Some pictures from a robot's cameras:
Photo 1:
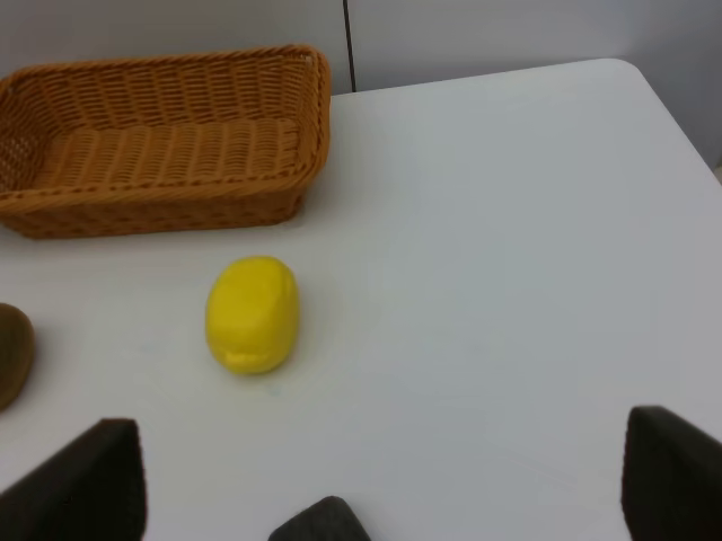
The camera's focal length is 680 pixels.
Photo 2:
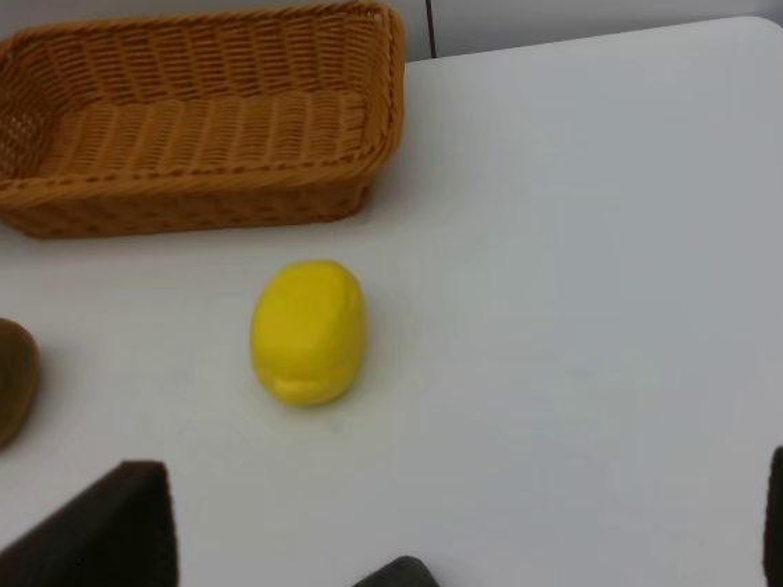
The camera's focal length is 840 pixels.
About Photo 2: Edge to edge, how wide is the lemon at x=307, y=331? 6 cm
